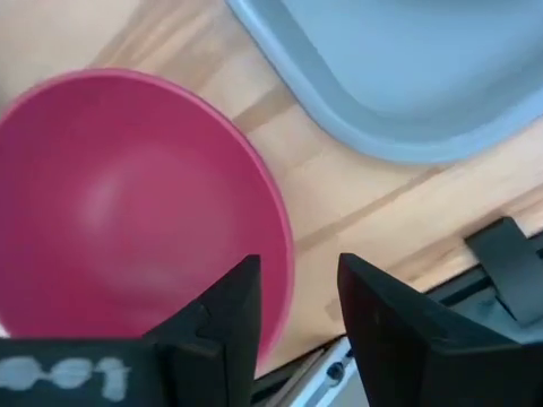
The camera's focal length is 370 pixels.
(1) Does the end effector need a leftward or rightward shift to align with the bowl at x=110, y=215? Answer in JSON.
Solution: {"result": "left"}
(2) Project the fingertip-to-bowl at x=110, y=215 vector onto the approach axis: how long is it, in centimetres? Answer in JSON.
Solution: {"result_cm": 12.7}
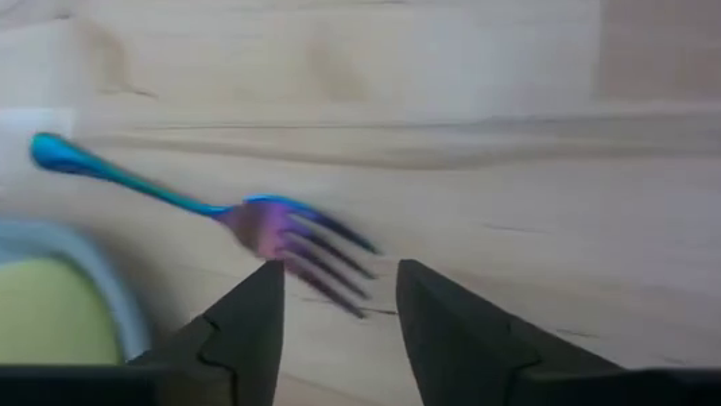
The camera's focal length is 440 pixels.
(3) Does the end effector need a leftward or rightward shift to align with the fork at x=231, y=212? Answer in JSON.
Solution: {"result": "left"}
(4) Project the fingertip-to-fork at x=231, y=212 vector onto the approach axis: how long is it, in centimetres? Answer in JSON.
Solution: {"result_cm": 6.2}
